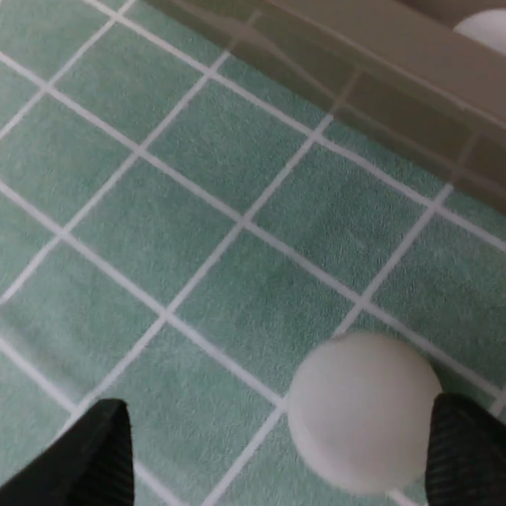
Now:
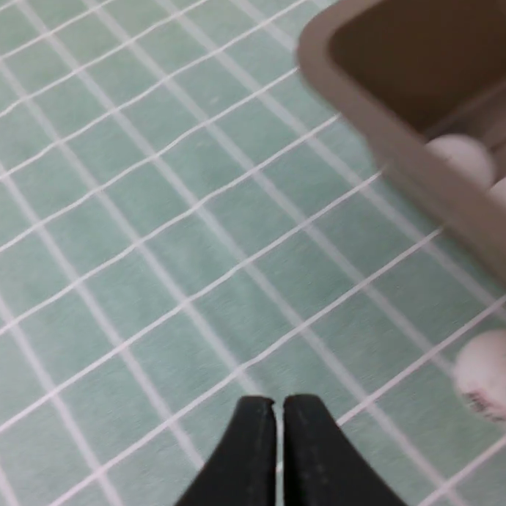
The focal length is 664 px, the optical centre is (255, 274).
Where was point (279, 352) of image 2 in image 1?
[37, 274]
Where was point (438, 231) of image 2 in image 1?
[226, 54]
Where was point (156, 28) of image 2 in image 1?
out of view
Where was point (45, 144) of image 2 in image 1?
out of view
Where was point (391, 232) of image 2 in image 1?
[167, 68]
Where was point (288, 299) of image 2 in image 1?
[40, 197]
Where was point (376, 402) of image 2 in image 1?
[183, 308]
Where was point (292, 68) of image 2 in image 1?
out of view
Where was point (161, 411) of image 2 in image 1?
out of view
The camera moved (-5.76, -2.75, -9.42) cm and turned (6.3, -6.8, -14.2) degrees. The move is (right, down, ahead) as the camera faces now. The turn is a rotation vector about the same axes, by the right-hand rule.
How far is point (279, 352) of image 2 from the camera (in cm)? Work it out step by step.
In image 1: (37, 274)
Lens distortion: small
Corrected for the turn = (37, 274) rotated by (-6.3, 6.8, 14.2) degrees = (118, 303)
Parallax in x = 118 - 279 = -161 px
Pixels from centre = 118 - 255 = -137 px
Depth = (focal length * move right - pixels from centre * move ahead) / parallax = (664 * (-5.76) - (-137) * (-9.42)) / (-161) = (-3824.64 - 1290.54) / (-161) = -5115.18 / (-161) = 31.8 cm
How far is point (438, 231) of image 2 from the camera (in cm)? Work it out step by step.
In image 1: (226, 54)
Lens distortion: small
Corrected for the turn = (226, 54) rotated by (-6.3, 6.8, 14.2) degrees = (349, 140)
Parallax in y = 140 - 231 = -91 px
Pixels from centre = 140 - 274 = -134 px
Depth = (focal length * move down - pixels from centre * move ahead) / parallax = (664 * (-2.75) - (-134) * (-9.42)) / (-91) = (-1826 - 1262.28) / (-91) = -3088.28 / (-91) = 33.9 cm
